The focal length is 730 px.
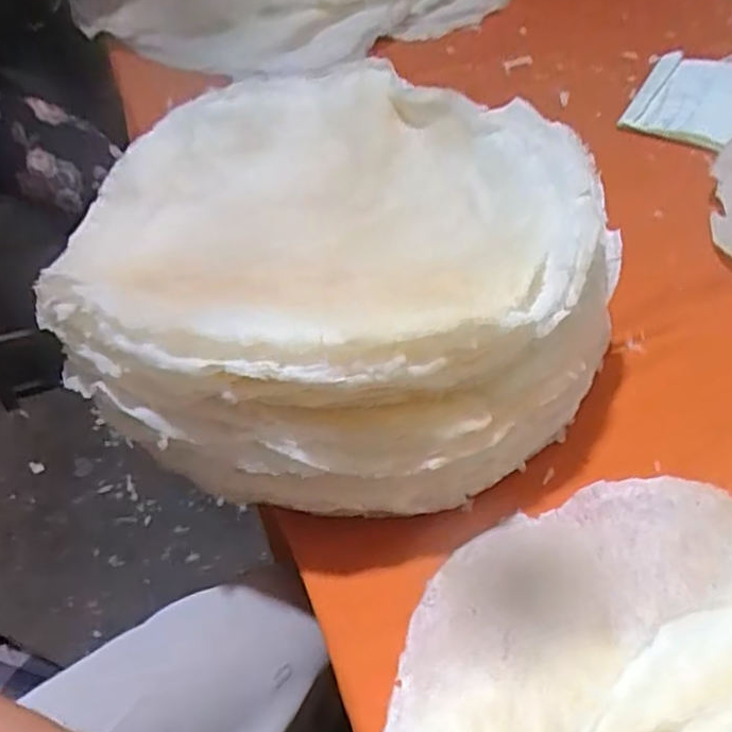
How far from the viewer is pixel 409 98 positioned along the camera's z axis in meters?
0.578

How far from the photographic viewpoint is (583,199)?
0.480 metres

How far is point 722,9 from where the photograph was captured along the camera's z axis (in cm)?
98.3

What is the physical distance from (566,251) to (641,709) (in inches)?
10.44

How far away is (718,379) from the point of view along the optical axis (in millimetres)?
580

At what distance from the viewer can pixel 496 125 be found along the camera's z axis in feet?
1.839

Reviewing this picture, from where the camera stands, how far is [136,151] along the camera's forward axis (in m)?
0.603

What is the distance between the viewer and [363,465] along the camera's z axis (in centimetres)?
42.2

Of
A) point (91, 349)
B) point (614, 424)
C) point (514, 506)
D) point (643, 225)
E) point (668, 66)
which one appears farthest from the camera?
point (668, 66)

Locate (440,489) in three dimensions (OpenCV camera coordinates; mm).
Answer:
(49, 87, 479)

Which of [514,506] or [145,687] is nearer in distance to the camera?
[145,687]

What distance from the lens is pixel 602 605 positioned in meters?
0.437

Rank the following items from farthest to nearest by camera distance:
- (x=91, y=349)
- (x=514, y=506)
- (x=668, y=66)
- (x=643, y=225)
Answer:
(x=668, y=66)
(x=643, y=225)
(x=514, y=506)
(x=91, y=349)

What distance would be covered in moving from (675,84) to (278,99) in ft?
1.635

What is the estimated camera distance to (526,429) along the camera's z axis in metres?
0.494

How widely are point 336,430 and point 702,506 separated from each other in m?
0.259

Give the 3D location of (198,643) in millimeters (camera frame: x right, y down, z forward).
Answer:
(-116, 193, 470)

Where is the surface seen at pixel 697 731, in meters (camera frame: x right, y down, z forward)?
(0.165, 0.184, 0.343)

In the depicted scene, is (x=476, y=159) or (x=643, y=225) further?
(x=643, y=225)

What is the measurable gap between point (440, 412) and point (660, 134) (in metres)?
0.543

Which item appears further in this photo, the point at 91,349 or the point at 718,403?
the point at 718,403

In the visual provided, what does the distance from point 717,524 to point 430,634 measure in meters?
0.207

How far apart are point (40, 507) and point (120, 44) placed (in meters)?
0.683
